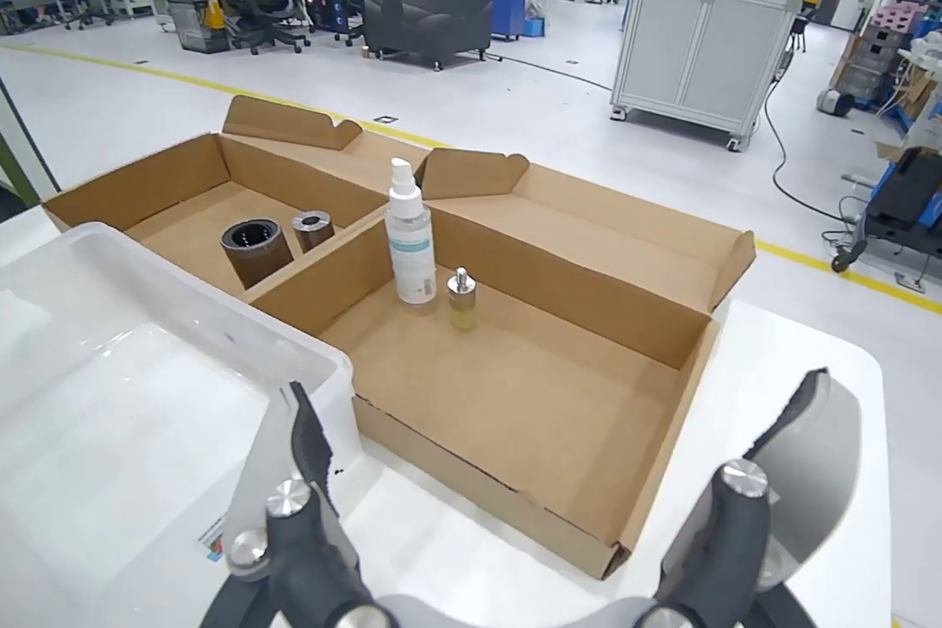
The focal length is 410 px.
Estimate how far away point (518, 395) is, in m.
0.359
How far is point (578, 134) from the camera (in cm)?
256.9
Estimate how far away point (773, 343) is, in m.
0.438
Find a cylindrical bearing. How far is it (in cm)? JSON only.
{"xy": [255, 248], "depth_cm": 35.9}
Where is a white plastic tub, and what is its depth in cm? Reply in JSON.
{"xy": [136, 380], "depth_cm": 34.4}
